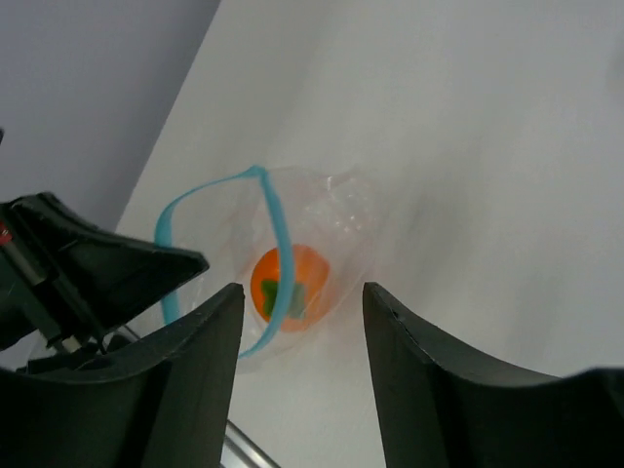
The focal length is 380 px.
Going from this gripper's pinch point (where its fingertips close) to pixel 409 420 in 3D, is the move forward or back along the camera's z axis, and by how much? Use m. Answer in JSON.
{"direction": "back", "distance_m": 0.066}

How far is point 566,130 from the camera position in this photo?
342 mm

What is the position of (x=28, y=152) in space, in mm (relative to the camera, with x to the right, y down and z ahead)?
(-443, -133, 591)

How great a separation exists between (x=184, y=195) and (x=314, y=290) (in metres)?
0.316

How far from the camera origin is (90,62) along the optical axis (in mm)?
615

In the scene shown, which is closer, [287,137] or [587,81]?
[587,81]

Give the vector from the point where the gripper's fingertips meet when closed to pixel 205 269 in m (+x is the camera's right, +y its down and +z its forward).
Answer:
(-0.075, 0.004, 0.133)

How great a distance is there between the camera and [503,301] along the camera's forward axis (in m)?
0.333

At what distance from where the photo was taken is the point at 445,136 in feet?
1.315

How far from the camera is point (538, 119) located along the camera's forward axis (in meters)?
0.357

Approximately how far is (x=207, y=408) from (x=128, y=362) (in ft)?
0.096

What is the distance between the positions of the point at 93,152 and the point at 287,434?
56.7 cm

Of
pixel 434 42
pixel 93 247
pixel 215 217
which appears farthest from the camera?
pixel 215 217

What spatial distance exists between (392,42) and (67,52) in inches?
19.54

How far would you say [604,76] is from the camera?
0.338 meters

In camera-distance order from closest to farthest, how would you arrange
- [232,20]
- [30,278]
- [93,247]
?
[30,278] → [93,247] → [232,20]

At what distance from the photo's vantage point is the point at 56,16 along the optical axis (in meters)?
0.563

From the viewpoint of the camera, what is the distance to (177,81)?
29.03 inches

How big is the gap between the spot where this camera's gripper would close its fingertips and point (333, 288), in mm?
272

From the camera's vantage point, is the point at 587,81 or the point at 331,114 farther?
the point at 331,114

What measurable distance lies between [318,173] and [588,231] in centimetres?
28.3

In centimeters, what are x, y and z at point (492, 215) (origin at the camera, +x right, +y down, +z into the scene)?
(17.0, -2.0, 35.6)

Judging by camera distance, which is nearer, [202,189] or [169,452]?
[169,452]

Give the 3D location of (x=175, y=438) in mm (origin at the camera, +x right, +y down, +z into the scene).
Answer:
(-26, 39, 73)

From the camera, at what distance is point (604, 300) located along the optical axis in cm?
29.7

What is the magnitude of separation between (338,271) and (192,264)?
190 millimetres

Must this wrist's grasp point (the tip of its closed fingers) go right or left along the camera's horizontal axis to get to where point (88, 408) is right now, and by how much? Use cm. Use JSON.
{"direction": "left", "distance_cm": 2.4}
